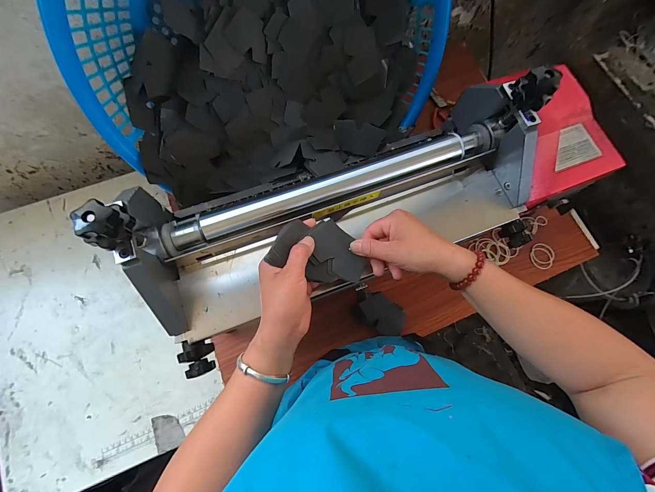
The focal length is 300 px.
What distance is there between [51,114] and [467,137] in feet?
2.382

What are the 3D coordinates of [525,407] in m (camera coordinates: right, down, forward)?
(0.147, 0.120, 0.224)

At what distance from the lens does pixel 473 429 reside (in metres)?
0.195

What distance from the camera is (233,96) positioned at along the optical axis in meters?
0.506

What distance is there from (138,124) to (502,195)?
0.578 meters

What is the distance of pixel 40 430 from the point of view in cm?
51.3

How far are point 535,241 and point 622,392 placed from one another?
1.531 feet

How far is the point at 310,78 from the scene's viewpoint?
53.7cm

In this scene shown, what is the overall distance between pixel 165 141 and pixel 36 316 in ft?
1.366

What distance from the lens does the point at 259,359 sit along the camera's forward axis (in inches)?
12.25

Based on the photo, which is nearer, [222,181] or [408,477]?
[408,477]

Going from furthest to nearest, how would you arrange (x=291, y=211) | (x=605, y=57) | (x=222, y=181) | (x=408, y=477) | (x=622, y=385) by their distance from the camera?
(x=605, y=57) → (x=222, y=181) → (x=291, y=211) → (x=622, y=385) → (x=408, y=477)

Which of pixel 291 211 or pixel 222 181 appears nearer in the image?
pixel 291 211

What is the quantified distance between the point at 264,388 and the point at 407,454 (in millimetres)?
170

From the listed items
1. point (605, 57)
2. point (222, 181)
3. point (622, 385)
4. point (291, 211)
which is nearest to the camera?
point (622, 385)

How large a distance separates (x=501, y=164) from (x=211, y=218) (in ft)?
1.405

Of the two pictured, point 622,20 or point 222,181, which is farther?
point 622,20

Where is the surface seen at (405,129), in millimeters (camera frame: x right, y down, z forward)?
(153, -229, 593)

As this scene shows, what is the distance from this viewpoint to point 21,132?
0.554m

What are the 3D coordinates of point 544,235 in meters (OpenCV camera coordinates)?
(0.479, -0.022, 0.664)

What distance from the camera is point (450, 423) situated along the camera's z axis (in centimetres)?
20.1

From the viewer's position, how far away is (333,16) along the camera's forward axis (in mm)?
497

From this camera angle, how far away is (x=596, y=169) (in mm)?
500
